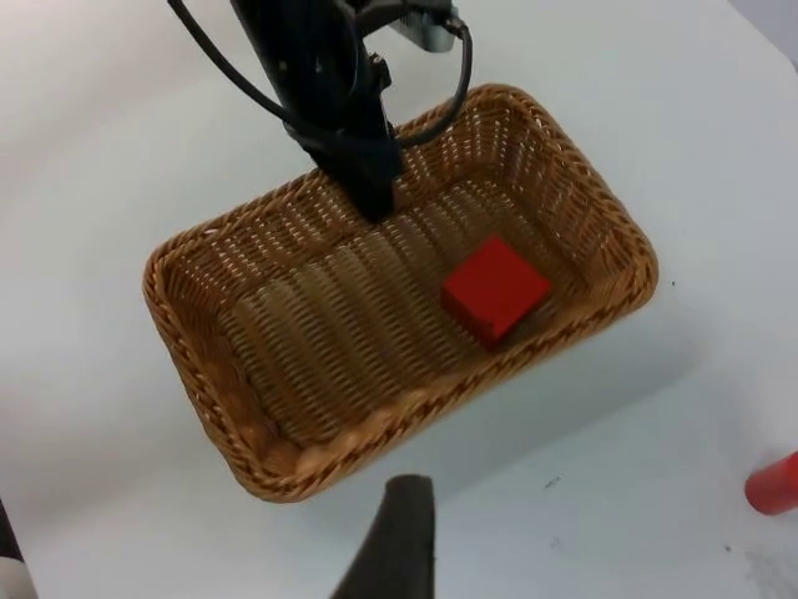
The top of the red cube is 67 millimetres above the table.
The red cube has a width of 59 millimetres.
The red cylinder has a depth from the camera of 462 millimetres.
